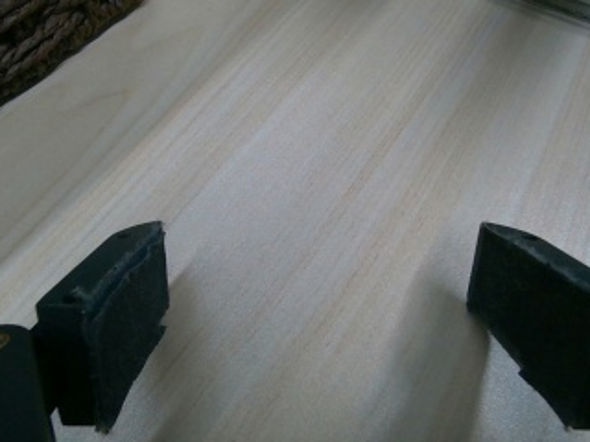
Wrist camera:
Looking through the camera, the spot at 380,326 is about 101 millimeters away.
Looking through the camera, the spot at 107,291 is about 63 millimeters away.
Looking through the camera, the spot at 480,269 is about 88 millimeters away.
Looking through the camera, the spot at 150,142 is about 126 millimeters away.
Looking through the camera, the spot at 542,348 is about 74 millimeters away.
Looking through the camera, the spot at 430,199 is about 119 millimeters away.
